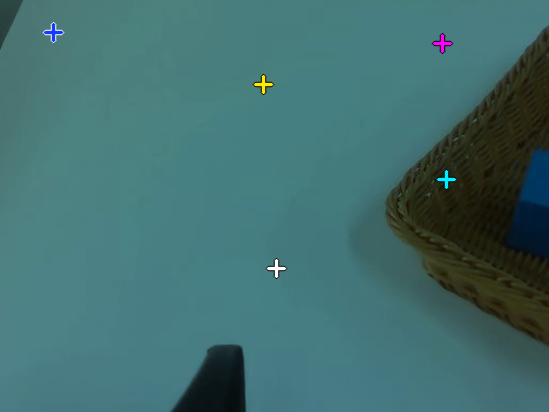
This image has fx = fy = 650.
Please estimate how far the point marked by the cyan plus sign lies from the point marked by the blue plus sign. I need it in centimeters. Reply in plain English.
A straight line from the point marked by the cyan plus sign to the point marked by the blue plus sign would be 45.0 centimetres long.
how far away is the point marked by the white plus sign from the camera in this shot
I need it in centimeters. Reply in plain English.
The distance from the camera to the point marked by the white plus sign comes out to 47.6 centimetres.
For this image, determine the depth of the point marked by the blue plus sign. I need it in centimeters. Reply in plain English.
In camera coordinates, the point marked by the blue plus sign has a depth of 68.8 centimetres.
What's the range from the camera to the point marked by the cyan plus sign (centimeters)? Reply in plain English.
The point marked by the cyan plus sign is at a depth of 46.4 centimetres.
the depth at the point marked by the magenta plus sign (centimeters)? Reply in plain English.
The picture puts the point marked by the magenta plus sign at a depth of 64.2 centimetres.
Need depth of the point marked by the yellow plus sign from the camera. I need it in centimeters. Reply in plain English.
The point marked by the yellow plus sign sits 61.6 centimetres from the camera.
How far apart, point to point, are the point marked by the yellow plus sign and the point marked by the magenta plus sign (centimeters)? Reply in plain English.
The point marked by the magenta plus sign lies at a distance from the point marked by the yellow plus sign of about 18.1 centimetres.
